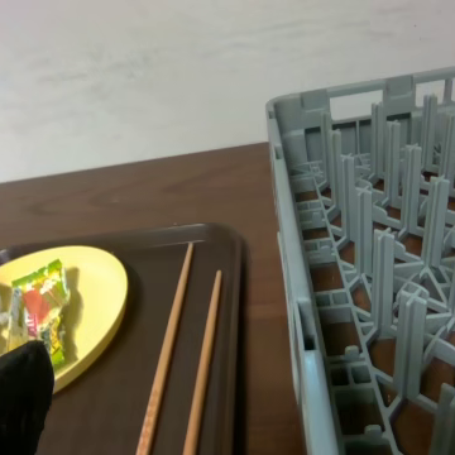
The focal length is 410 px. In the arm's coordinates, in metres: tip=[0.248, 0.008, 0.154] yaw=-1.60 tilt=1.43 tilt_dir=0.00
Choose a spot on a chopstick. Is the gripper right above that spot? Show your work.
Chopstick: pixel (157, 389)
Where the gripper would land: below the picture
Offset right in the picture ≈ -0.091 m
Offset up in the picture ≈ 0.112 m
Picture right, in the arm's axes = (cos(yaw), sin(yaw)) = (cos(-1.60), sin(-1.60)) = (-0.029, -1.000)
Picture up, in the arm's axes = (-sin(yaw), cos(yaw)) = (1.000, -0.029)
Move = offset right × picture right + offset up × picture up = -0.091 × (-0.029, -1.000) + 0.112 × (1.000, -0.029) = (0.115, 0.088) m
Goal = tip + move = (0.248, 0.008) + (0.115, 0.088) = (0.363, 0.096) m
Distance to move = √(0.115² + 0.088²) = 0.145 m
Lined up (within 0.02 m)? 0.145 ≥ 0.02, so no
